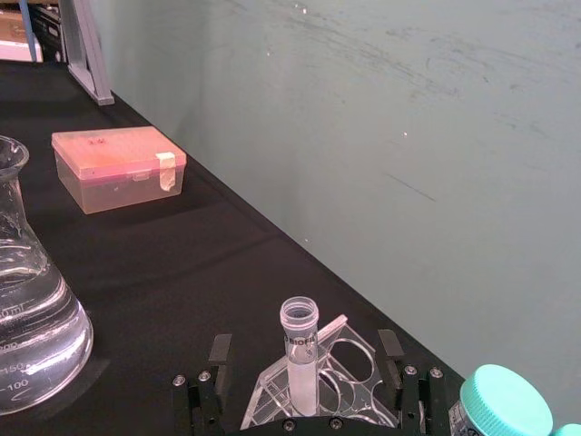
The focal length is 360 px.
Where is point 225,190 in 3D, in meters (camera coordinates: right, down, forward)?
(-0.083, -0.037, 0.469)

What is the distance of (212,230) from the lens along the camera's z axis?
1.310 feet

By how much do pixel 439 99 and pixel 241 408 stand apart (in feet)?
1.861

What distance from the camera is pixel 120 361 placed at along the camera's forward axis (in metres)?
0.255

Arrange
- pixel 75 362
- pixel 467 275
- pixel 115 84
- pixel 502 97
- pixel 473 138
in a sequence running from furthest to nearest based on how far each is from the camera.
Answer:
pixel 115 84 > pixel 467 275 > pixel 473 138 > pixel 502 97 > pixel 75 362

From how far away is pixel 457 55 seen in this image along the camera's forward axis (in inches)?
22.30

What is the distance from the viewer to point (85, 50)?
54.4 centimetres

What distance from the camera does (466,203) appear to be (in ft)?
2.045

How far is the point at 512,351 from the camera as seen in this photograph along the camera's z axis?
64.4 centimetres

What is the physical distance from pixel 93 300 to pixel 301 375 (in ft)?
0.653

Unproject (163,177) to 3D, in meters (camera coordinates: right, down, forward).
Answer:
(-0.142, -0.046, 0.403)

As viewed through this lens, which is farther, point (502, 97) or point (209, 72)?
point (209, 72)

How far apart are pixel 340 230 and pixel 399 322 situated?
243 mm

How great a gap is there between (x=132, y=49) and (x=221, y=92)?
20.03 inches

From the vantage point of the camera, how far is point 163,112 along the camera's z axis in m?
1.210

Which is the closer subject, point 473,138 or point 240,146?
point 473,138

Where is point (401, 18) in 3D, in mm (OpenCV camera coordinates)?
(193, -343, 608)

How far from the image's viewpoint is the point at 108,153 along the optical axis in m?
0.371

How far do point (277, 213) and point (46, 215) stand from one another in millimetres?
652

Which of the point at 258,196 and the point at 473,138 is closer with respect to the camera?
the point at 473,138

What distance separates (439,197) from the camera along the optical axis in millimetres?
652

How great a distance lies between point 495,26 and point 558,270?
38.4 centimetres

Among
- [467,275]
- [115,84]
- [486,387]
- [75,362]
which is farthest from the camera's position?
[115,84]
